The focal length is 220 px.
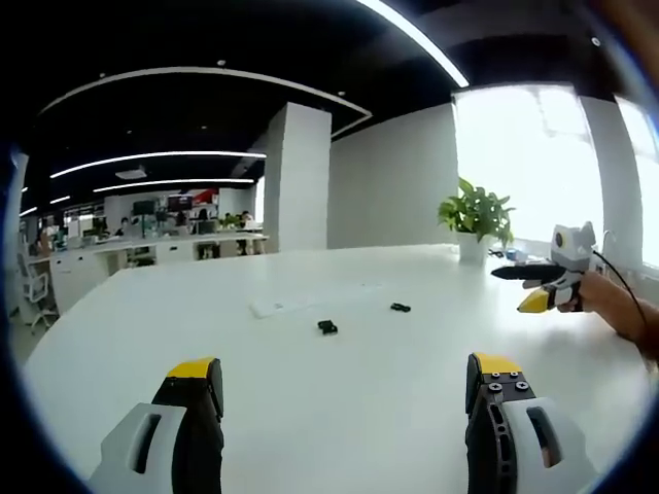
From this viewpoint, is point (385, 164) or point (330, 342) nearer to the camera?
point (330, 342)

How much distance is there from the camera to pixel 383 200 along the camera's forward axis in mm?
2893

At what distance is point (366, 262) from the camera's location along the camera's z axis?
73.2cm

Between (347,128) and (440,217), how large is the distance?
2879mm

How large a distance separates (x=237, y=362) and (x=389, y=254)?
819 mm

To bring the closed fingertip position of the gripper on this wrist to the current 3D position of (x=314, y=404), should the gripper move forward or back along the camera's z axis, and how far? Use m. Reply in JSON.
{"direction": "forward", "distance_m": 0.020}

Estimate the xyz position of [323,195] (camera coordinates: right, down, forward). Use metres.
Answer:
(-0.208, -0.854, 2.864)

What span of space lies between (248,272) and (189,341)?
353mm

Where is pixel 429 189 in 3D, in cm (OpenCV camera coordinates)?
(107.9, -81.2, 234.6)

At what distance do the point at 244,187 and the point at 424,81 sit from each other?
478.6 centimetres

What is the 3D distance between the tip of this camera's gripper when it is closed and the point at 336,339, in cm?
13.8

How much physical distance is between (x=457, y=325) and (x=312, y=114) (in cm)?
317.7

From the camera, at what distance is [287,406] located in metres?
0.14

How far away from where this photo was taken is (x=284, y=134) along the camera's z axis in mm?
2396

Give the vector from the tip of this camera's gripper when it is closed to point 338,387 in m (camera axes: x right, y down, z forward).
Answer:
(0.002, 0.063, 0.043)

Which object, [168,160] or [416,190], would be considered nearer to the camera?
[416,190]

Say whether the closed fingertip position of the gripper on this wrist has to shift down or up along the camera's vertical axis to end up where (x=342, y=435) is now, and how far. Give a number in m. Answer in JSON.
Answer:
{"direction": "down", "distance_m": 0.073}

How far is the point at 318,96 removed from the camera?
7.699ft

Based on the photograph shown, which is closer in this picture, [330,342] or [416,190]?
[330,342]

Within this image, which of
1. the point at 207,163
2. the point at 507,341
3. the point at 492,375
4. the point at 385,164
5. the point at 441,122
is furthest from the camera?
the point at 207,163

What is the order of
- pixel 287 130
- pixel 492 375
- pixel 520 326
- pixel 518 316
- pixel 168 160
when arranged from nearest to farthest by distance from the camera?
pixel 492 375 < pixel 520 326 < pixel 518 316 < pixel 287 130 < pixel 168 160

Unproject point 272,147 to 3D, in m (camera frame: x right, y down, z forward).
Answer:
(-0.932, -1.540, 2.658)

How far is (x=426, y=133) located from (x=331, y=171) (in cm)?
190.2

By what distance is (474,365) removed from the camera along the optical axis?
0.280ft

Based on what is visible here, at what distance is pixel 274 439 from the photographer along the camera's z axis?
0.10 metres

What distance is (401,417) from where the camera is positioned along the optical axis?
130 mm

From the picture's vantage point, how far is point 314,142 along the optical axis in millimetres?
2674
